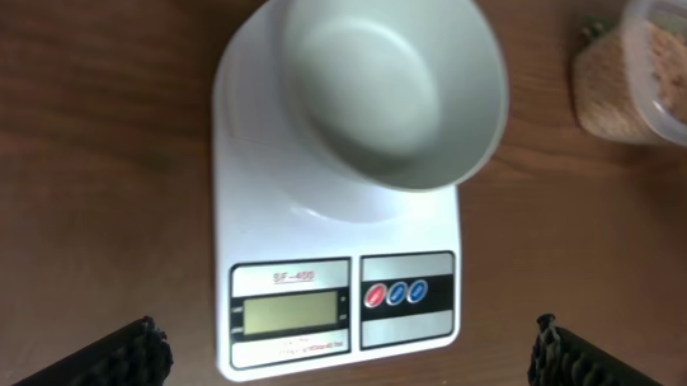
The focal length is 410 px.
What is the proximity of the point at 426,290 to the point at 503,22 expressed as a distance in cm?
23.9

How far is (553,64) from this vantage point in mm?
363

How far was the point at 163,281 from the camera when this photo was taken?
217mm

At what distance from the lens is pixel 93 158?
214 millimetres

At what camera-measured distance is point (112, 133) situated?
219 millimetres

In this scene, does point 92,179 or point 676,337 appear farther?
point 676,337

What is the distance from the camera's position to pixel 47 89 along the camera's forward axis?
211mm

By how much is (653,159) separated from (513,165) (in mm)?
191

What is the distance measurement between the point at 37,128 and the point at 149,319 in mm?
109

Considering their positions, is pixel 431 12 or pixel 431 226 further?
pixel 431 226

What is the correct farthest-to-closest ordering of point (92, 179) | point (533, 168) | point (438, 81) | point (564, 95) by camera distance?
point (564, 95) > point (533, 168) > point (438, 81) > point (92, 179)

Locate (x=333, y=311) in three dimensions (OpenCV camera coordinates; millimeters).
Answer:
(-6, 67, 232)

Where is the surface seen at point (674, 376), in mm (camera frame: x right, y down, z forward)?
(309, 171, 368)

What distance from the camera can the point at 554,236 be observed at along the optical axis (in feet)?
1.093

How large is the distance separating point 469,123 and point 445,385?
174 mm

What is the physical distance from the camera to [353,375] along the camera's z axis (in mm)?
249

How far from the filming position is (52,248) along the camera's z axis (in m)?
0.201

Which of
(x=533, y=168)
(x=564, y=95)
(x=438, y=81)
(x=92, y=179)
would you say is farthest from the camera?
(x=564, y=95)

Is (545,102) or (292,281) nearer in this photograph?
(292,281)

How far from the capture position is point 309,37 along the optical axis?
0.218 meters

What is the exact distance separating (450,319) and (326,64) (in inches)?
6.87

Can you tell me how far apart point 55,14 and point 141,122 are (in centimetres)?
6.8

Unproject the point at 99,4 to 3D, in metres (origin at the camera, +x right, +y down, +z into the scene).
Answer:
(-0.131, -0.101, 0.226)
